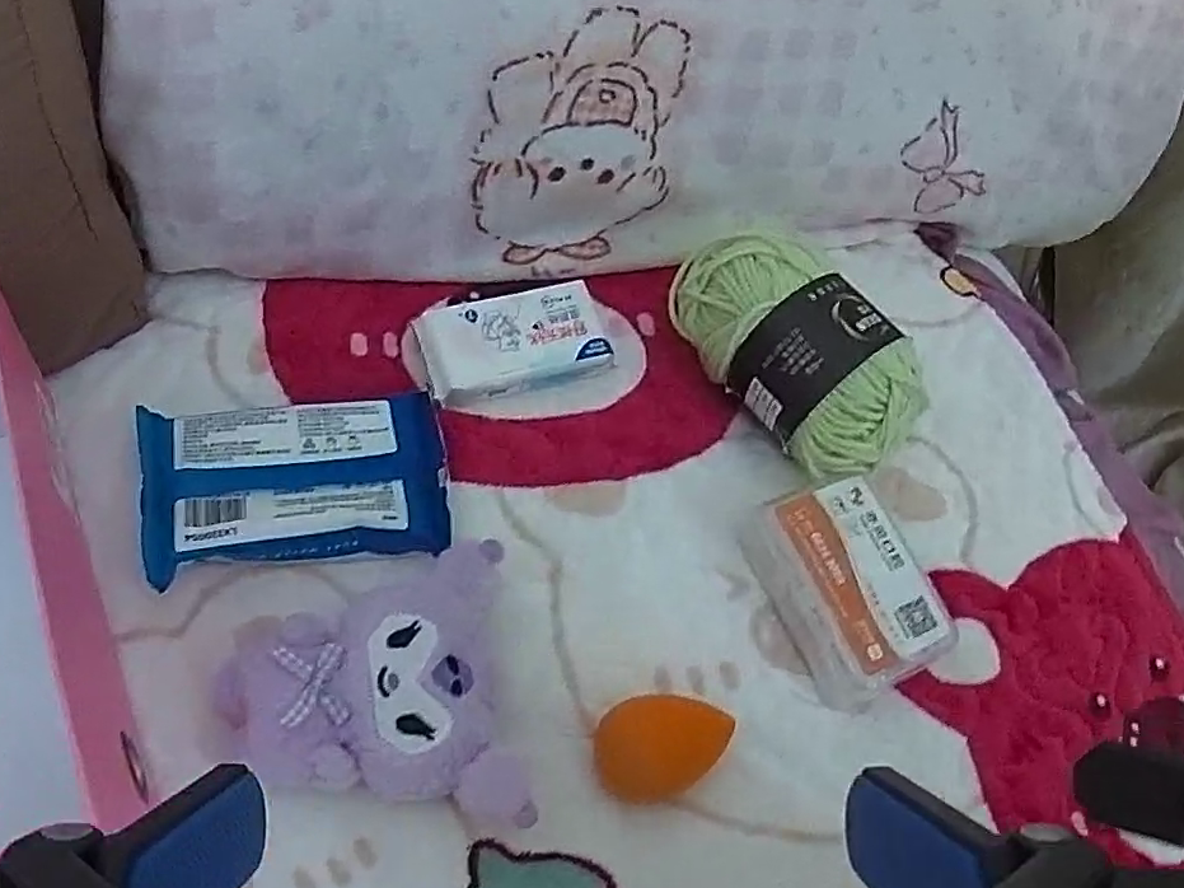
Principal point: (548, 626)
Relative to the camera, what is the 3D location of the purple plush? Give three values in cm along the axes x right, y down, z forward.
(-5.7, 4.7, 31.6)
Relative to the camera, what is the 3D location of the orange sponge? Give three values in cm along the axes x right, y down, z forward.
(4.0, 6.8, 33.4)
